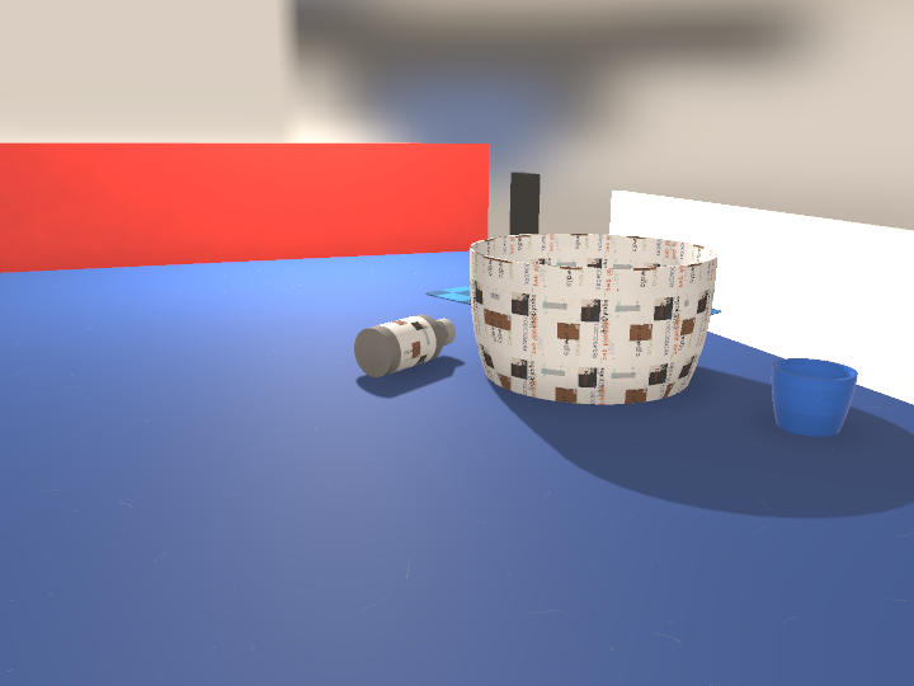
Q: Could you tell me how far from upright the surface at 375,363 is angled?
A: 0 deg
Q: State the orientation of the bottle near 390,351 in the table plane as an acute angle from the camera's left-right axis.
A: 53 deg
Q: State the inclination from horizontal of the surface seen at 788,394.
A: 83 deg
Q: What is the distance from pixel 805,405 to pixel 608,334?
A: 0.175 m
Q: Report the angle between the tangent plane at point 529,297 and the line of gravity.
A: 1 deg
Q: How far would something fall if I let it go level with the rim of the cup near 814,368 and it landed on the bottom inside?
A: 0.049 m
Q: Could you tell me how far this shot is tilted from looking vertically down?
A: 76 deg
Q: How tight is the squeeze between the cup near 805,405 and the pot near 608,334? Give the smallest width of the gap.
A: 0.081 m
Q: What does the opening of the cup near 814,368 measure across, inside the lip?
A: 0.062 m
